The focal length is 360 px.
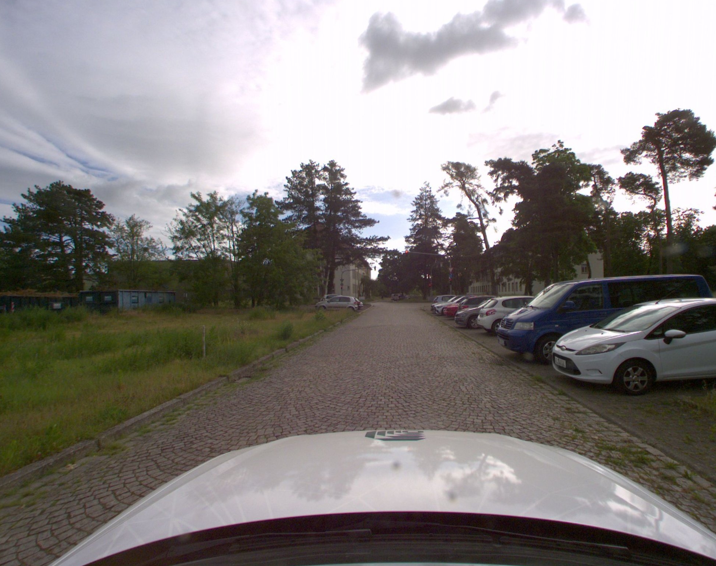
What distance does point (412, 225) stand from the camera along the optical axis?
74.5 m

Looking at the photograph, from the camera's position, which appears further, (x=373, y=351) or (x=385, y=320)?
(x=385, y=320)

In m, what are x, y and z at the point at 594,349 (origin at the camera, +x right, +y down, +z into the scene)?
(3.98, 1.10, 5.62)

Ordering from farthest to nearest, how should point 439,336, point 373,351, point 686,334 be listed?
point 439,336 > point 373,351 > point 686,334

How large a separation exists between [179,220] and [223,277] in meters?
5.47

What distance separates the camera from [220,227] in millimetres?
32260

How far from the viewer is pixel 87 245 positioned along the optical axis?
190 ft

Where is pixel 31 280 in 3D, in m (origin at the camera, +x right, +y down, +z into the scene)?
(-45.23, -0.21, 54.43)

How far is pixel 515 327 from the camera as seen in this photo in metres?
8.22

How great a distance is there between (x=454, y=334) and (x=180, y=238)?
2434 centimetres

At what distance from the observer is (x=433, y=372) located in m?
6.81

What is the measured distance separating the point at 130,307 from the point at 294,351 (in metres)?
20.1

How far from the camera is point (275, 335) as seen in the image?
39.6 ft

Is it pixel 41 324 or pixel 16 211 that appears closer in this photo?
pixel 41 324

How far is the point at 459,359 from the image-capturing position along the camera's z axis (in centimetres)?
835

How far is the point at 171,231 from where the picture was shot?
102ft

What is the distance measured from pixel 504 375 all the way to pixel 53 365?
28.6 ft

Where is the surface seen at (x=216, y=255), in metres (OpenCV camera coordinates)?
(-10.50, -2.00, 28.21)

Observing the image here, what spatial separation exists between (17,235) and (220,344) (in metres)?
58.5

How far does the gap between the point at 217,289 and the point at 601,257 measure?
7942 cm

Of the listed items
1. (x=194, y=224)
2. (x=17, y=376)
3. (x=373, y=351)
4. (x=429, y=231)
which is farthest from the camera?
(x=429, y=231)

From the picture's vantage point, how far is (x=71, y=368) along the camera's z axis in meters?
7.17

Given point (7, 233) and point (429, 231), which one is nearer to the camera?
point (7, 233)
